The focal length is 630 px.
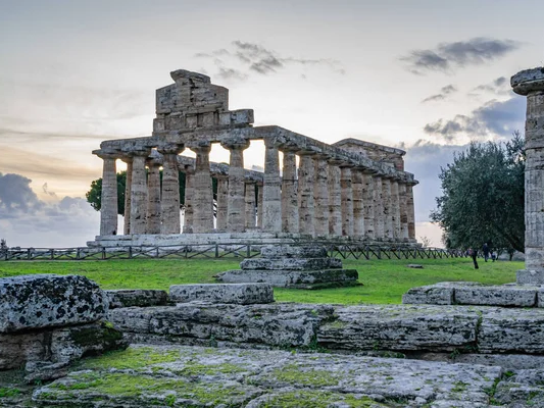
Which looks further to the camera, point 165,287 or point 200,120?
point 200,120

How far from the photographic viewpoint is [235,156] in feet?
129

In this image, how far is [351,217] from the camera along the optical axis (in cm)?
4841

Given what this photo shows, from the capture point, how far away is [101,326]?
247 inches

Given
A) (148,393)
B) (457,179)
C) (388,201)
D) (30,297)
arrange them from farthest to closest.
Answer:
(388,201), (457,179), (30,297), (148,393)

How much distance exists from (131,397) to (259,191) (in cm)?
5426

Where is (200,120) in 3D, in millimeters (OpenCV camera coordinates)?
(-4620, -5383, 40674)

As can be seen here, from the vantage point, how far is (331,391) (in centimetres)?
447

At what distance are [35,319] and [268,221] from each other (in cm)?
3211

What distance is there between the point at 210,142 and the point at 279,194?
5707 mm

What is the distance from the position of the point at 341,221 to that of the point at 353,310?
40105 millimetres

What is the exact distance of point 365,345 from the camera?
6523 mm

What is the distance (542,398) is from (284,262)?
12611 millimetres

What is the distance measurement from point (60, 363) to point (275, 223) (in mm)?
32272

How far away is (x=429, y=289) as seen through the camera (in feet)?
31.7

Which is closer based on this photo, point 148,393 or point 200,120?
point 148,393

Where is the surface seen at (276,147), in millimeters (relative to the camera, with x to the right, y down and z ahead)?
(253, -3499, 38723)

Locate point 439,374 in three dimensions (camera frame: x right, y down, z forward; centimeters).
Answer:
(128, 131, 477)

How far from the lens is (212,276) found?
19.6 m

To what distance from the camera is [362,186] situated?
2001 inches

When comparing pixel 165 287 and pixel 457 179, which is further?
pixel 457 179

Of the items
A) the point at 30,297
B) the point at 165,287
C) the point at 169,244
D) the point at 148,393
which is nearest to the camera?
the point at 148,393

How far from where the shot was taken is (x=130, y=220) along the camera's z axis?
43413 mm
